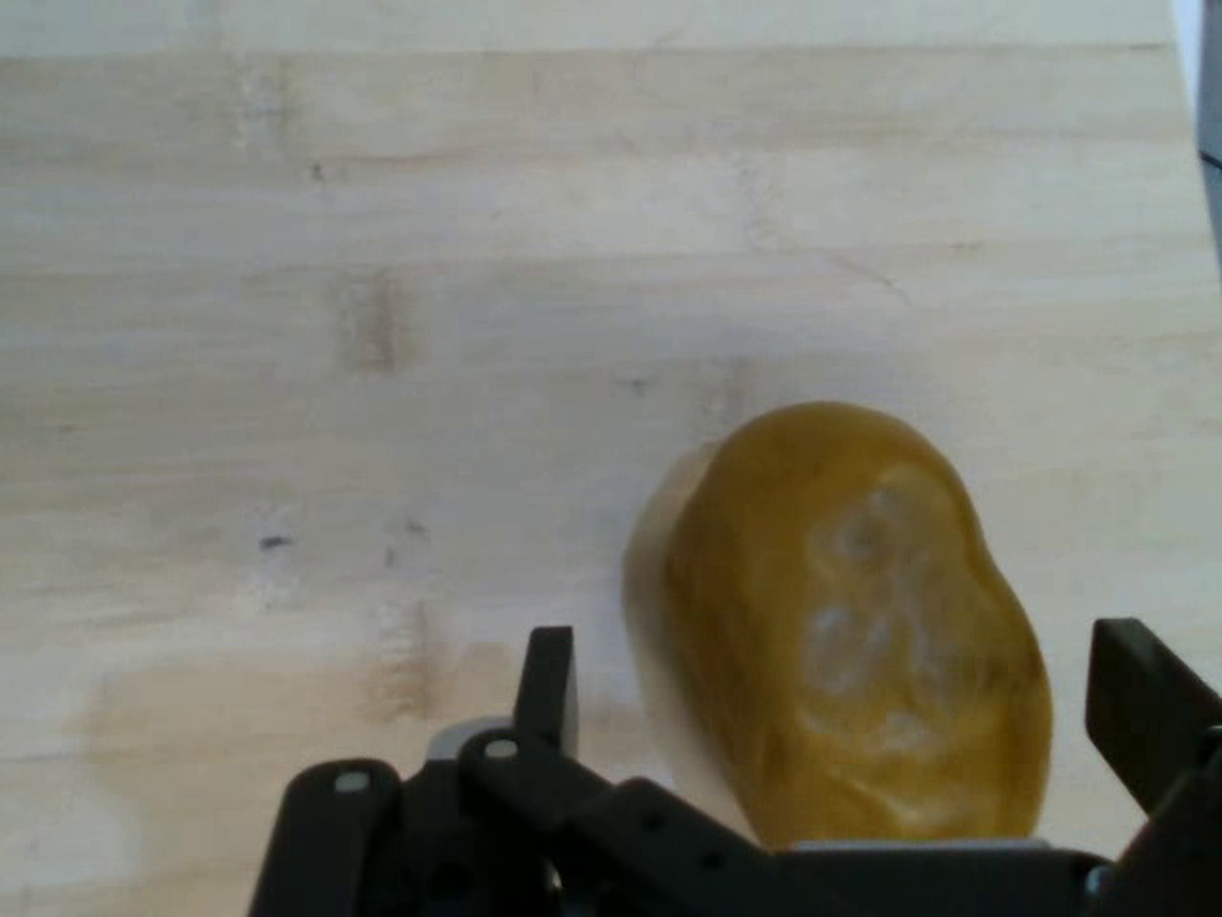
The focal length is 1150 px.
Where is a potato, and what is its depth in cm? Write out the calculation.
Position in the image: (863, 677)
Endpoints: (700, 717), (999, 574)
Span in pixels = sqrt((999 - 700)**2 + (717 - 574)**2) = 331 px
Physical span ~ 6.1 cm
Distance from the camera = focal length * physical span / span in pixels = 1150 * 6.1 / 331 = 21.2 cm
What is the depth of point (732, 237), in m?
0.26
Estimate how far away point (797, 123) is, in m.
0.27
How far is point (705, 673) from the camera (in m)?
0.21
